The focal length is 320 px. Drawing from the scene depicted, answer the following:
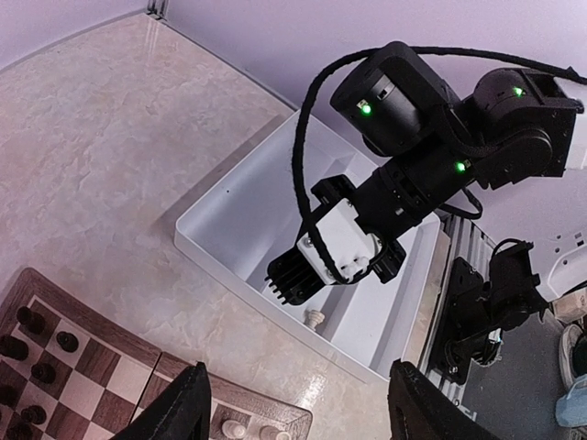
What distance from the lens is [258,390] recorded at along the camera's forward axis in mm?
270

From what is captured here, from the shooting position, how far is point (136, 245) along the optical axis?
0.29 m

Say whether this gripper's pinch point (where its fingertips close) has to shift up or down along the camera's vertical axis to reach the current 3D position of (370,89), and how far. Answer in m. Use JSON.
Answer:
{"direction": "up", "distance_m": 0.134}

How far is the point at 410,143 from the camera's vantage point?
209 mm

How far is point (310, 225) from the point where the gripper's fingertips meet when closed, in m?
0.11

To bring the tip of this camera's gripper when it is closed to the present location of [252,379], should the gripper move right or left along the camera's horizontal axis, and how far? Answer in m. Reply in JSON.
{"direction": "left", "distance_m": 0.040}

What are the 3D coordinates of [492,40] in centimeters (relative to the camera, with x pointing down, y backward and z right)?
(-25.6, -35.2, 28.1)

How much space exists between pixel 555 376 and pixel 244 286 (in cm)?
65.1

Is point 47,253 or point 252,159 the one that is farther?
point 252,159

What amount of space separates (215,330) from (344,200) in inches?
6.56

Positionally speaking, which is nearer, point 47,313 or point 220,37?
point 47,313

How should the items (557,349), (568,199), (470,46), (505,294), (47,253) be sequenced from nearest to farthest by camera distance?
(47,253)
(505,294)
(470,46)
(568,199)
(557,349)

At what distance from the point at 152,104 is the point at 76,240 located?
0.699ft

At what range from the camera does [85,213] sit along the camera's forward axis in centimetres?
28.3

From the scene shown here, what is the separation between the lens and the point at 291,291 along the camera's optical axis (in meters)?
0.21

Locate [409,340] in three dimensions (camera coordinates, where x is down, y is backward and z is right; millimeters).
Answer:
(149, -367, 142)

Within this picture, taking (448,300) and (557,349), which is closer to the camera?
(448,300)

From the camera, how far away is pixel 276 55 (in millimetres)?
527

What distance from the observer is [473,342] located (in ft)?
1.27

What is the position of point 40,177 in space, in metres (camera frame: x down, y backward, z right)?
(-0.047, -0.275, -0.276)

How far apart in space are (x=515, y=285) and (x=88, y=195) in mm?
488

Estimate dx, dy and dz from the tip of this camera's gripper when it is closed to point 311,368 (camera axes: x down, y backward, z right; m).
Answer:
(0.098, -0.208, 0.016)

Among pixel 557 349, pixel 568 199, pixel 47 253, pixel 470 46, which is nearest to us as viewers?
pixel 47 253

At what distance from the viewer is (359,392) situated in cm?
30.7

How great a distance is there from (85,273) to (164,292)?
7.9cm

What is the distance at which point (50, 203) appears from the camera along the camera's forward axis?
0.27 meters

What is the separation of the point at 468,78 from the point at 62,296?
1.855 feet
